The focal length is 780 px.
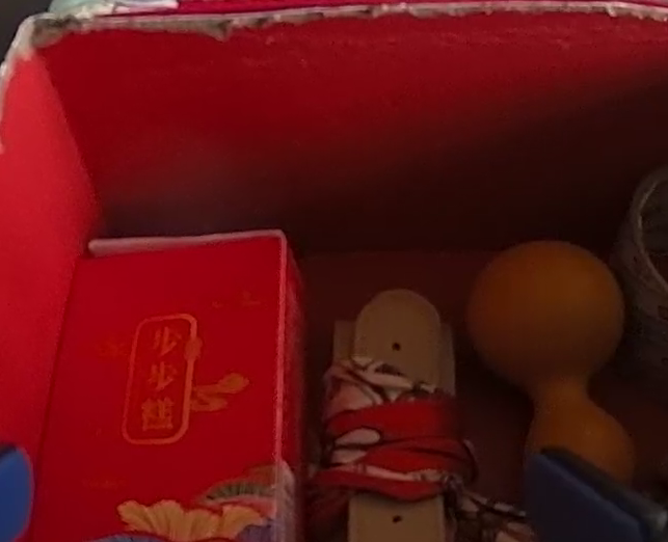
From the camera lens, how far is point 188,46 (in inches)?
9.44

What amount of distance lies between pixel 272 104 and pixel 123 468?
13.2 centimetres

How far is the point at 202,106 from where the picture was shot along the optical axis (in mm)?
263

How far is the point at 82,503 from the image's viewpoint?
22.3 centimetres

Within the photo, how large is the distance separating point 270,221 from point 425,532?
14.5 centimetres

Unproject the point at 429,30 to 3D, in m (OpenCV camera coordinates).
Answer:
(0.031, -0.077, 0.238)

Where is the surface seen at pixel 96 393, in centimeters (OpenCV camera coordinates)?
(-7.8, 4.1, 24.6)

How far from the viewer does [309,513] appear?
0.791ft

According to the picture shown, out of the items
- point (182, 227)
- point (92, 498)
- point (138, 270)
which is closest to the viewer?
point (92, 498)

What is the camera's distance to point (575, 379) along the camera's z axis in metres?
0.261

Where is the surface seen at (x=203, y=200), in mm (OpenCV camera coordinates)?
(-52, -28, 306)

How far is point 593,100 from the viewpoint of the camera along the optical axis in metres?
0.261

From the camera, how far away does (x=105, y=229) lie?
31.6cm

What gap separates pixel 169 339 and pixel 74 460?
2.04 inches

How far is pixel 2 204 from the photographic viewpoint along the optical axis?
0.211 metres

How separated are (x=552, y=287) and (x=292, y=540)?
12.1cm

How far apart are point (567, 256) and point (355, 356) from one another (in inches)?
3.27

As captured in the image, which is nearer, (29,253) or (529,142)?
(29,253)

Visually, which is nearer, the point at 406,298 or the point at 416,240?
the point at 406,298

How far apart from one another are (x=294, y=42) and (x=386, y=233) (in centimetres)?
10.7

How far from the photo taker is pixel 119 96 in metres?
0.257

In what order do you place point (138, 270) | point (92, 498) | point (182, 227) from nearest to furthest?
point (92, 498) → point (138, 270) → point (182, 227)

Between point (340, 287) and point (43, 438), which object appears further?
point (340, 287)
